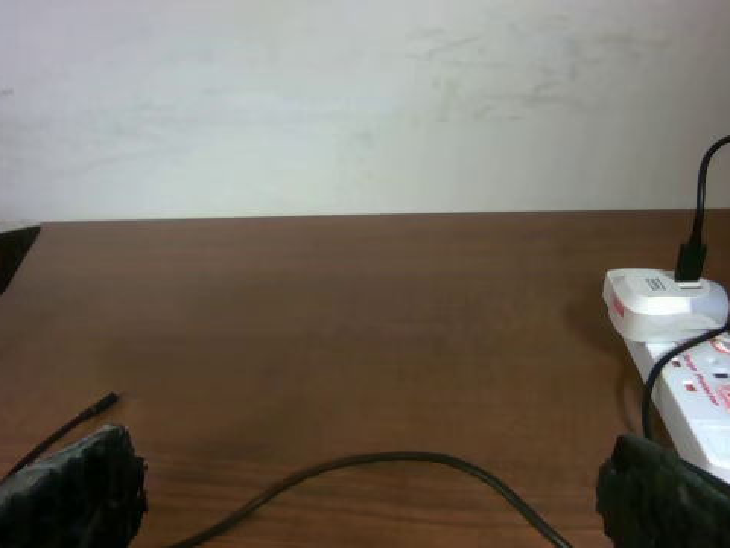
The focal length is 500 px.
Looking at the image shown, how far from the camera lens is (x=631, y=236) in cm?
53.2

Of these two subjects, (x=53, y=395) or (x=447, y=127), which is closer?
(x=53, y=395)

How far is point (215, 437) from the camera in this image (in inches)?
12.89

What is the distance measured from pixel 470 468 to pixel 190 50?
0.530m

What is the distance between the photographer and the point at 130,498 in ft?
0.306

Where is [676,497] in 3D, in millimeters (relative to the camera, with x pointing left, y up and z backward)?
(-47, -34, -73)

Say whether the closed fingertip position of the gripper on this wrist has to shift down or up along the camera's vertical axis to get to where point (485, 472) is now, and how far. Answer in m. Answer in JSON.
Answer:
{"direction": "down", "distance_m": 0.081}

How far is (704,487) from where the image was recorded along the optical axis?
0.069 meters

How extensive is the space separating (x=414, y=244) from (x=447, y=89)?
0.179 m

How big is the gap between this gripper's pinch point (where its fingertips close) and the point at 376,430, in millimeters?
236

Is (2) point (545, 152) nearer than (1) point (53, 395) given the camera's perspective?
No

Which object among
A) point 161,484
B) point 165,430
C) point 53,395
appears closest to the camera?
point 161,484

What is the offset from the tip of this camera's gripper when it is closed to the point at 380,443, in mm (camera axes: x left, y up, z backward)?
(-8, -72, -216)

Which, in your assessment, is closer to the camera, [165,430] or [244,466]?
[244,466]

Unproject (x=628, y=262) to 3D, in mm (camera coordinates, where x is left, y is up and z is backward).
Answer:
(-263, 11, -484)

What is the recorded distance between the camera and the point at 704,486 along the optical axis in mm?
69

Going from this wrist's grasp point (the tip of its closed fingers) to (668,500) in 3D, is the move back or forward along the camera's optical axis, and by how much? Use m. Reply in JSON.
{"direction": "back", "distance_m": 0.020}

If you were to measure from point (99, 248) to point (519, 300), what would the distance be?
495 mm

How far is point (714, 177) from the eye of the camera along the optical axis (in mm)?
561

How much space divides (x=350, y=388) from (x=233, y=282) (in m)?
0.209

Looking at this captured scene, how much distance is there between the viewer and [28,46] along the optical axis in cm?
58.4

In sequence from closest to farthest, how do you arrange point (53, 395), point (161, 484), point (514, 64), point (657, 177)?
point (161, 484)
point (53, 395)
point (514, 64)
point (657, 177)

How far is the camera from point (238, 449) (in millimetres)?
317

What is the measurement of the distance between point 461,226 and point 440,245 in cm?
6.0

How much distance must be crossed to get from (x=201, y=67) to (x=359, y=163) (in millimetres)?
213

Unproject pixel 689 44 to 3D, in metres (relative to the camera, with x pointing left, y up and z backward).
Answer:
(-0.338, 0.238, -0.500)

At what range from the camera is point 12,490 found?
6.7 centimetres
